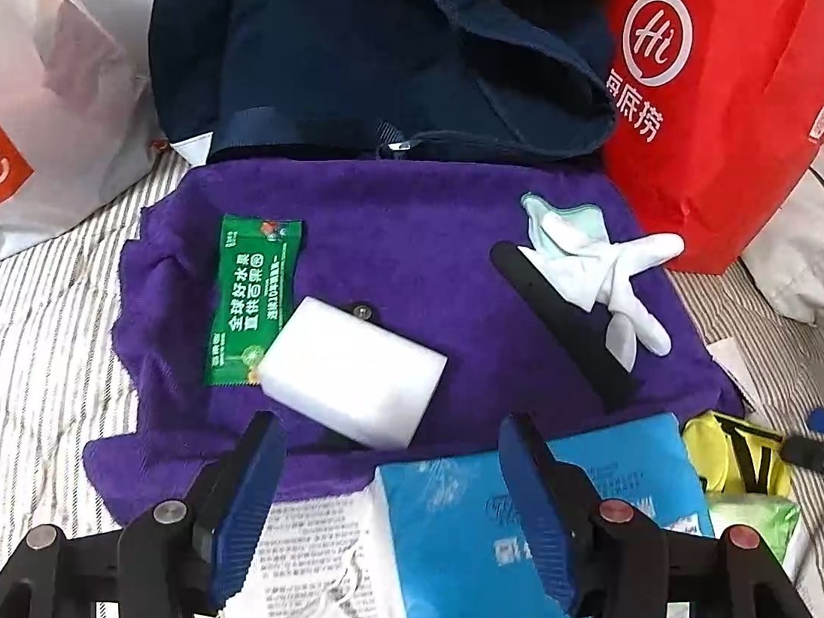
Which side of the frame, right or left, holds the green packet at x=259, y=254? left
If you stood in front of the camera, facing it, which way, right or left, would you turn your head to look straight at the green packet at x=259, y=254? right
